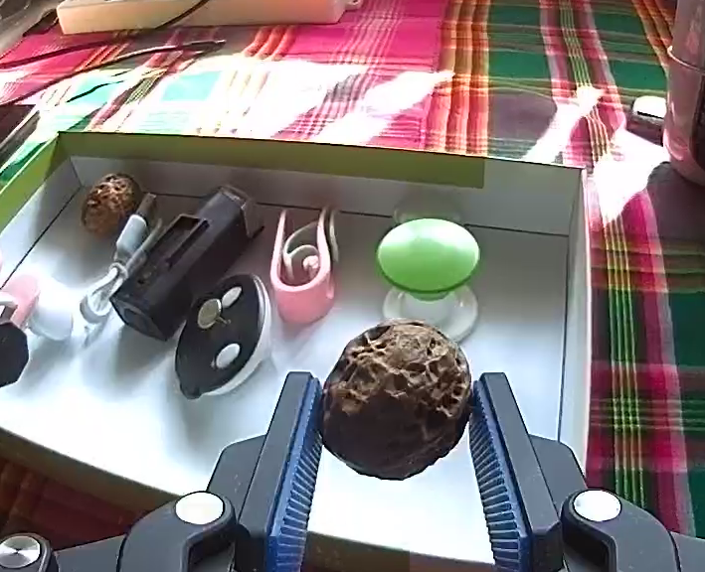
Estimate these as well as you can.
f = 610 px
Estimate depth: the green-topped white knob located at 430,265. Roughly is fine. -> 191mm.
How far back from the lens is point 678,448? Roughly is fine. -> 171mm.
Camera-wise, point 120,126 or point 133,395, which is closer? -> Point 133,395.
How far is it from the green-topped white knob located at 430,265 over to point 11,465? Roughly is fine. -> 164mm.
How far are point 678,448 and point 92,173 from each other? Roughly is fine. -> 280mm.
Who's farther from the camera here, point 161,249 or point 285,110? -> Point 285,110.
